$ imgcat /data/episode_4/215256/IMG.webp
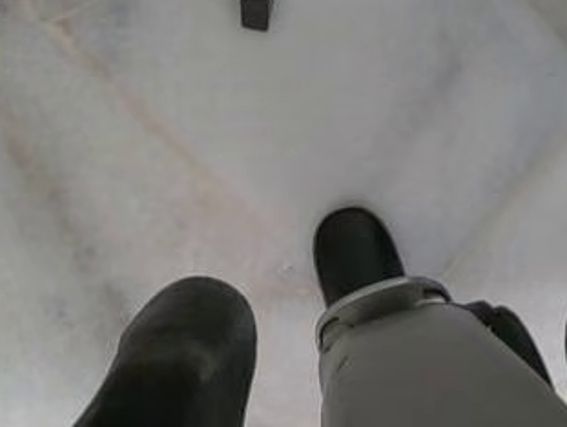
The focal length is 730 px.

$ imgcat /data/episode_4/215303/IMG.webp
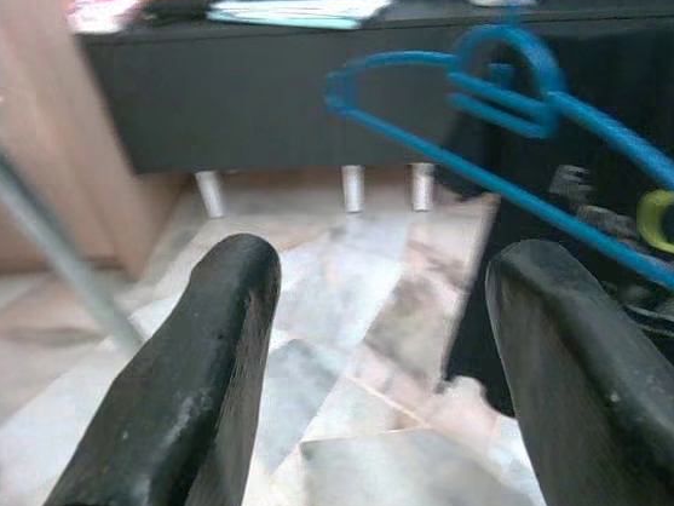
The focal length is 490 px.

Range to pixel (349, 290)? roughly 114.3cm
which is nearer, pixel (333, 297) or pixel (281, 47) pixel (281, 47)
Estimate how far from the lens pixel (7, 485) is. roughly 87.3cm
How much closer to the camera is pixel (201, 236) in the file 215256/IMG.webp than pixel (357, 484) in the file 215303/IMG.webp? 21.9cm
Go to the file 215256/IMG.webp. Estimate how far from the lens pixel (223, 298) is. roughly 9.7cm
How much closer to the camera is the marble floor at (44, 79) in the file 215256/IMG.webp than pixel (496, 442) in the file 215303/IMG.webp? 25.0cm
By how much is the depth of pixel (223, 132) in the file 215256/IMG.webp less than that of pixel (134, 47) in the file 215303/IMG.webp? 34.5cm
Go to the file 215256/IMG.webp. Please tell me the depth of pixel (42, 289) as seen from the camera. roughly 62.2cm
